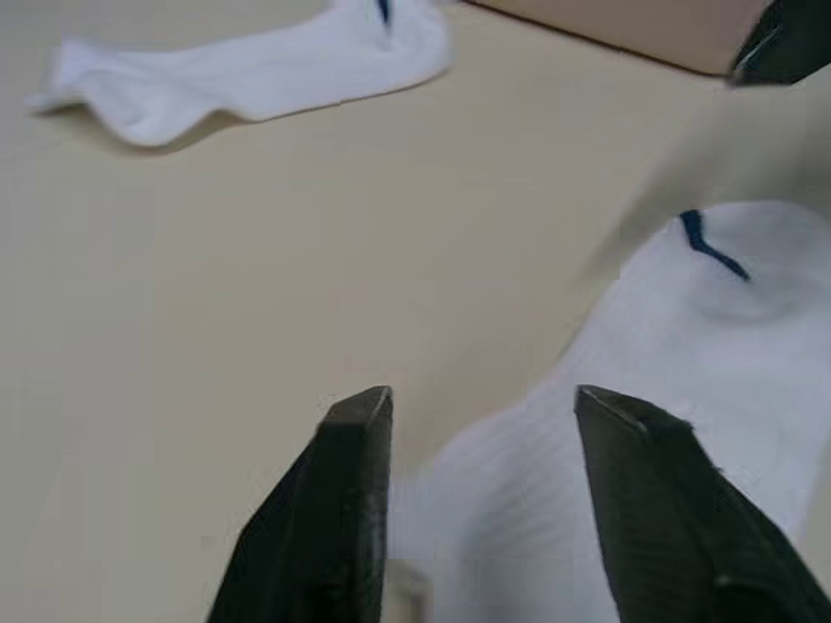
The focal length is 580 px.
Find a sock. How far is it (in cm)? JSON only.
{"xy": [348, 54], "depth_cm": 35.6}
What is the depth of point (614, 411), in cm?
8.5
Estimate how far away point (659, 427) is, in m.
0.07
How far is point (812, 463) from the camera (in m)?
0.17
